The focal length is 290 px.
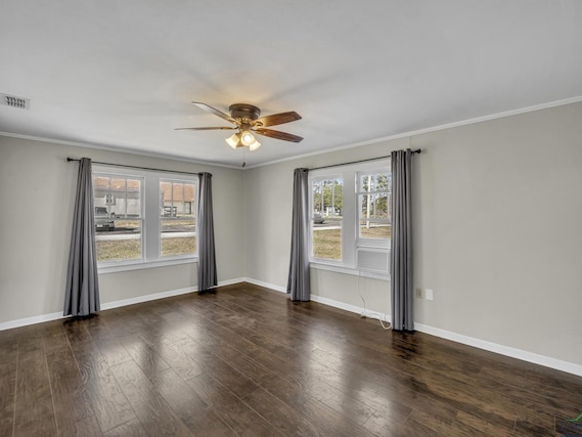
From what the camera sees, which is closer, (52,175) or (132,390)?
(132,390)

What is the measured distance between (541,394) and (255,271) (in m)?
4.92

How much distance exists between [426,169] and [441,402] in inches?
102

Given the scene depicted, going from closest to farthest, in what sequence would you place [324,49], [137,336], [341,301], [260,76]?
[324,49] < [260,76] < [137,336] < [341,301]

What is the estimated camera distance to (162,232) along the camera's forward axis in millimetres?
5519

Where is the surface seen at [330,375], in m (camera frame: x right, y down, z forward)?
(0.38, 1.47, 2.69)

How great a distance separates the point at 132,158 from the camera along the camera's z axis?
198 inches

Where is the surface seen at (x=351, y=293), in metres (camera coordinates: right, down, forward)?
(0.96, 1.18, 4.50)

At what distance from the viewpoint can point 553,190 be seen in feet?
8.87

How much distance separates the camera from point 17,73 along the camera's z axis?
2.32m

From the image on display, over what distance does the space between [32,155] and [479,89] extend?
18.0ft

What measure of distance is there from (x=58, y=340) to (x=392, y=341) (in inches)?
158

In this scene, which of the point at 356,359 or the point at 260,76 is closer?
the point at 260,76

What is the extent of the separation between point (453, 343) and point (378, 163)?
2505 millimetres

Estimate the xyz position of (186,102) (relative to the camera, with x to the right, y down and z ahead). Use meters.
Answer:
(-1.00, -1.12, 2.85)

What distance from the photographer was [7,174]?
3996 millimetres

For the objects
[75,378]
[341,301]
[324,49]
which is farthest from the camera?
[341,301]

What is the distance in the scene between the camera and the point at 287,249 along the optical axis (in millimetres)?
5564

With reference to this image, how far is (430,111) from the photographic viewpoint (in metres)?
2.99

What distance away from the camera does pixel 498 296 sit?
3041 mm

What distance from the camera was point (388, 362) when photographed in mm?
2894

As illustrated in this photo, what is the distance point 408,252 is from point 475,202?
3.19 feet

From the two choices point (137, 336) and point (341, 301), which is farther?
point (341, 301)
